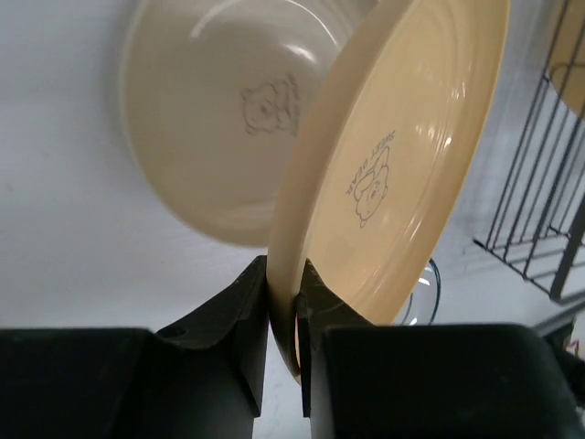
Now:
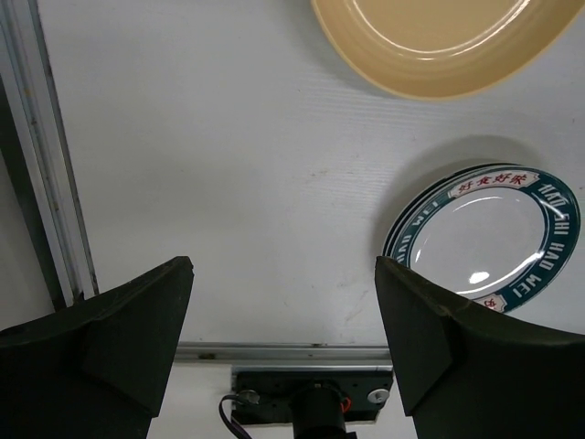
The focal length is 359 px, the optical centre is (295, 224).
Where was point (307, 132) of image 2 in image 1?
[180, 296]
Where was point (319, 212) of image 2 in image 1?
hidden
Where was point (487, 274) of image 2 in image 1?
hidden
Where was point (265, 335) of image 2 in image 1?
out of view
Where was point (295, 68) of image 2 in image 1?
[152, 245]
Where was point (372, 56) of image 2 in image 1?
[230, 221]
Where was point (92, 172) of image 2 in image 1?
out of view
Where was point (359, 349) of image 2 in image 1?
out of view
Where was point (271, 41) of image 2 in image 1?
[119, 229]
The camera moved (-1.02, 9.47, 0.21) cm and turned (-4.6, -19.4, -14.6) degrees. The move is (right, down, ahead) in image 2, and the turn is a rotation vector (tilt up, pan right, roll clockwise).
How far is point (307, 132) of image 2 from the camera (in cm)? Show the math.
In image 1: (180, 296)
Lens distortion: small
Without the rotation = (180, 296) rotated by (4.6, 19.4, 14.6) degrees = (295, 249)
Disparity in y = 249 - 132 = 117 px
Pixels from centre = 249 - 224 = 25 px
Depth = (focal length * move down - pixels from centre * move ahead) / disparity = (359 * 9.47 - 25 * 0.21) / 117 = (3399.73 - 5.25) / 117 = 3394.48 / 117 = 29.0 cm
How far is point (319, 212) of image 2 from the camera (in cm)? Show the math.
In image 1: hidden, so can't triangulate
Depth by eye ~ 32.7 cm
